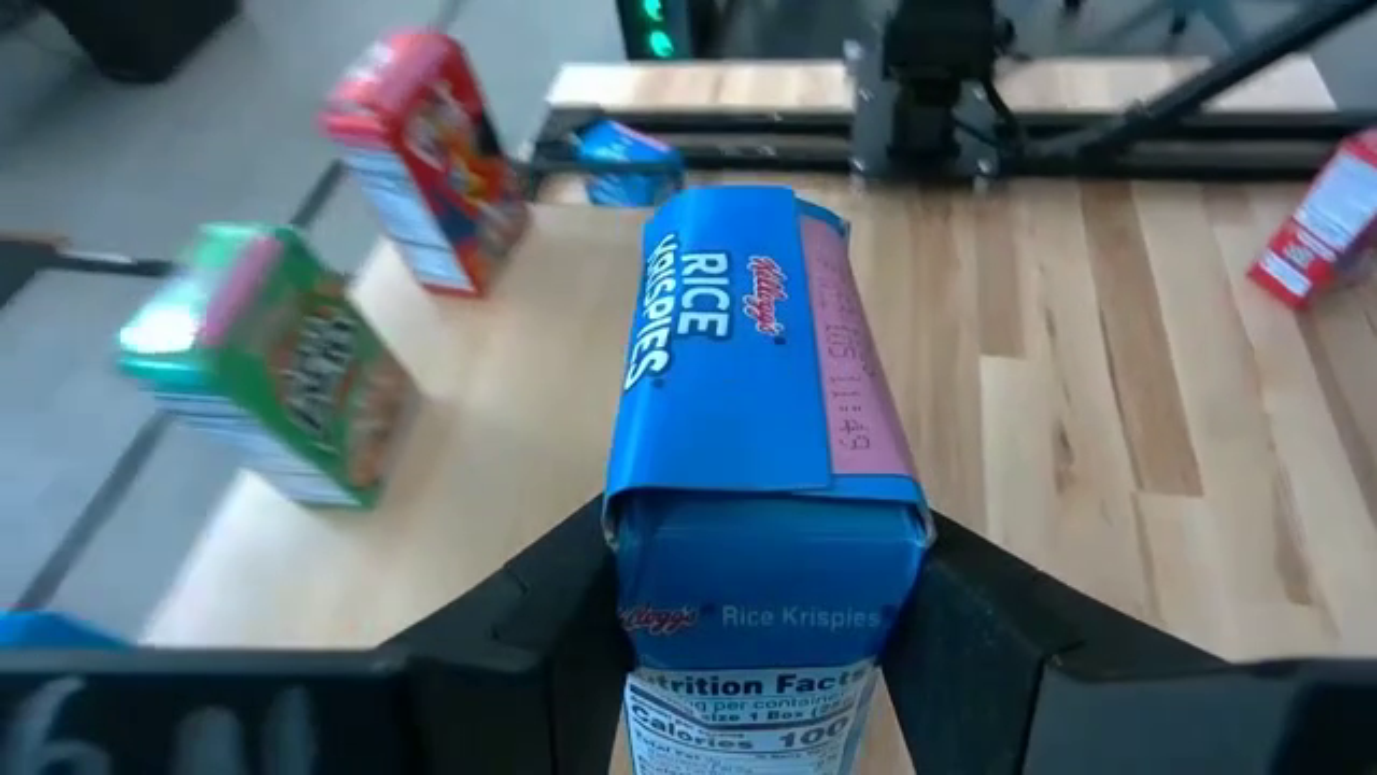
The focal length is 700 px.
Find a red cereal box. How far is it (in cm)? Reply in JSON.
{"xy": [1322, 244], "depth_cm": 47.3}
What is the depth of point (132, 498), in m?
1.621
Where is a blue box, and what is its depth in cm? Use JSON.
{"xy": [609, 141], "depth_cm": 52.3}
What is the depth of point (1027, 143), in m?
0.611
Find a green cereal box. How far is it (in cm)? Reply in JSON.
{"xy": [261, 358], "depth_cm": 27.0}
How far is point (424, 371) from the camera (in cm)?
38.8
